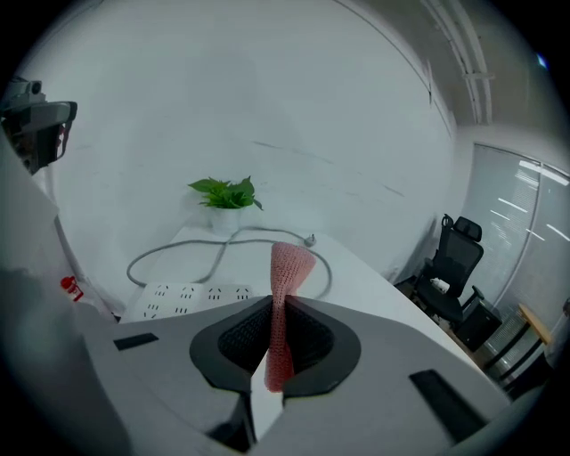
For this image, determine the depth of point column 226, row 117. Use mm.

343 millimeters.

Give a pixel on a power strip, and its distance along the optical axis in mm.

column 187, row 296, 160 millimeters

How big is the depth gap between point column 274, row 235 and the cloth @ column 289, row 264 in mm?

386 millimeters.

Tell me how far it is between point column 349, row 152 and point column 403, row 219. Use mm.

840 millimeters.

